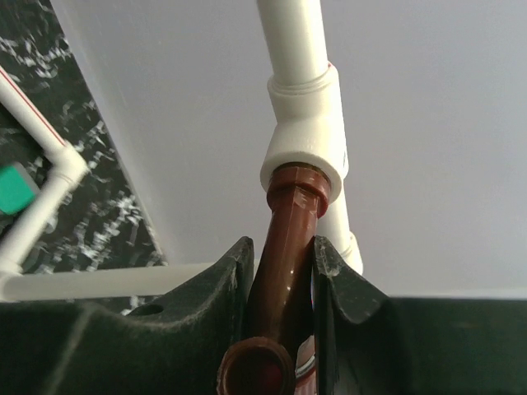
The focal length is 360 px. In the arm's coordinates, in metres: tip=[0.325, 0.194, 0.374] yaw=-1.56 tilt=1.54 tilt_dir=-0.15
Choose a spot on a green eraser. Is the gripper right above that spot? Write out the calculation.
Green eraser: pixel (7, 189)
Where the gripper would land: left of the picture
Offset right in the picture ≈ 0.136 m
Offset up in the picture ≈ 0.151 m
Picture right, in the arm's axes = (cos(yaw), sin(yaw)) = (cos(-1.56), sin(-1.56)) = (0.011, -1.000)
Picture up, in the arm's axes = (-sin(yaw), cos(yaw)) = (1.000, 0.011)
Move = offset right · picture right + offset up · picture up = 0.136 · (0.011, -1.000) + 0.151 · (1.000, 0.011) = (0.152, -0.134) m
New position = tip + move = (0.325, 0.194) + (0.152, -0.134) = (0.477, 0.060) m
Length of the move = √(0.152² + (-0.134)²) = 0.203 m
Lined up (within 0.02 m)? 0.203 ≥ 0.02, so no
